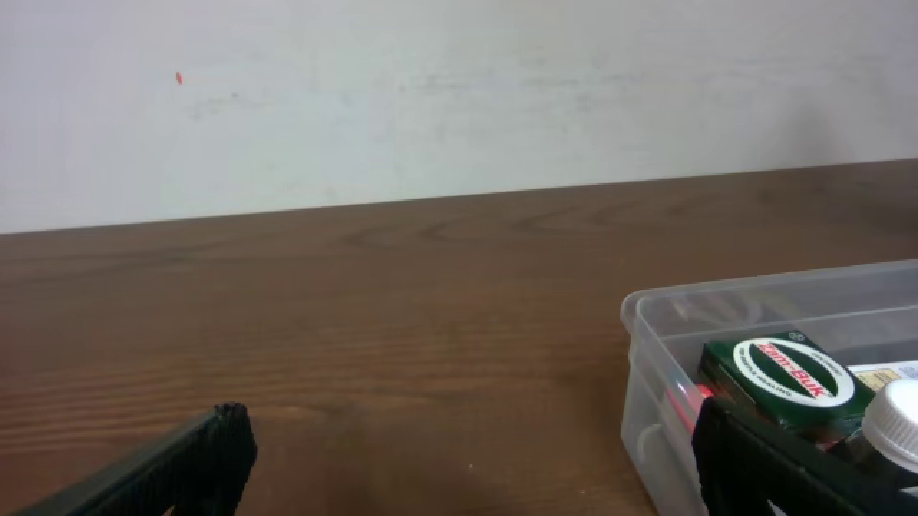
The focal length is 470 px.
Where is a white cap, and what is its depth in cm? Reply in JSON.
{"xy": [891, 416], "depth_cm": 16.2}
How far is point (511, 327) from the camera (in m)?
0.38
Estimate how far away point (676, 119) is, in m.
0.61
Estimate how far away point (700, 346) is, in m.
0.28
